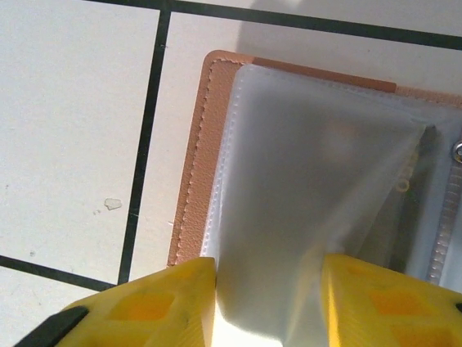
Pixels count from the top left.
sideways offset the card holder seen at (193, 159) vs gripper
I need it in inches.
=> Approximately 1.0 in left.
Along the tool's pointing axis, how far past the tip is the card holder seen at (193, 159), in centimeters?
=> Roughly 2.5 cm.
